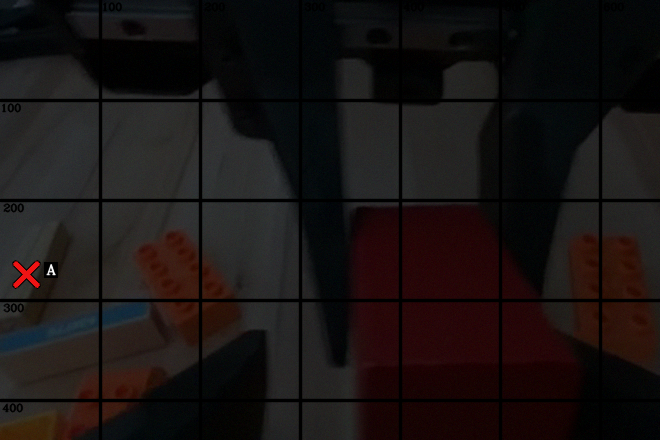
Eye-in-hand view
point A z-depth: 30.7 cm
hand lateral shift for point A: left by 19.1 cm
